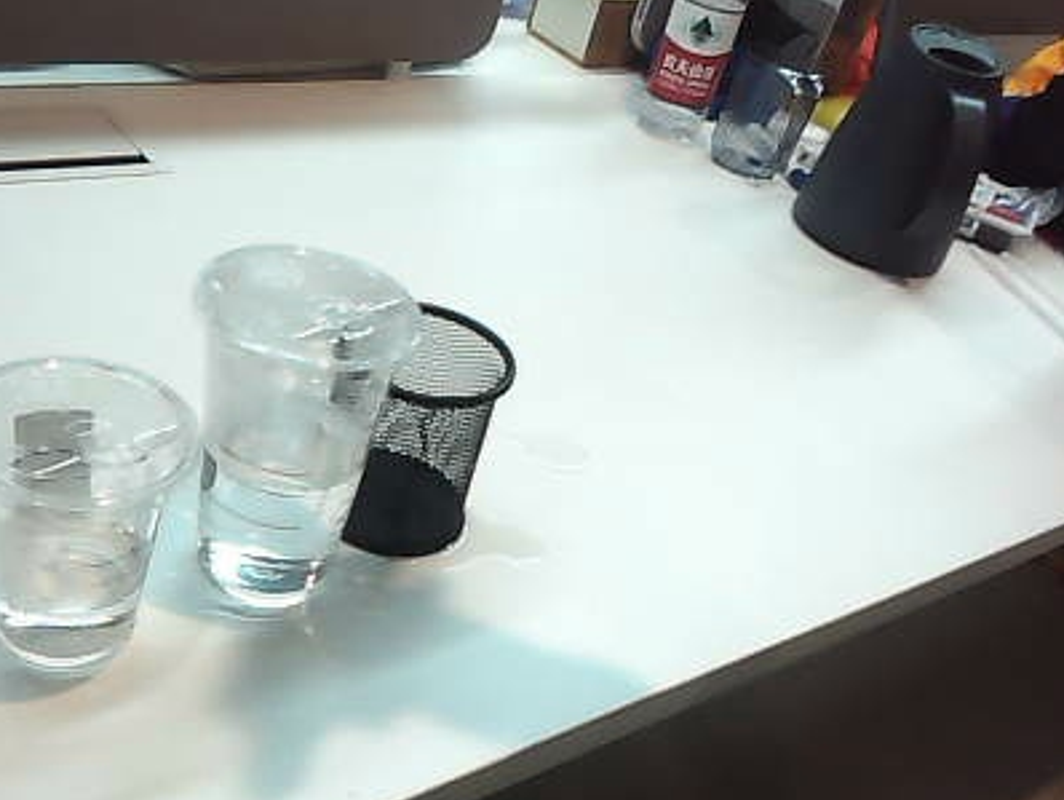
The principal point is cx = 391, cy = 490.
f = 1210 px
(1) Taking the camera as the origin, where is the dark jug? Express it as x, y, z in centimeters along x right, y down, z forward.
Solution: (42.0, -27.5, 99.9)
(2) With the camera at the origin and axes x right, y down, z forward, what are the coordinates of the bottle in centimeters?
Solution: (29.0, -43.8, 116.1)
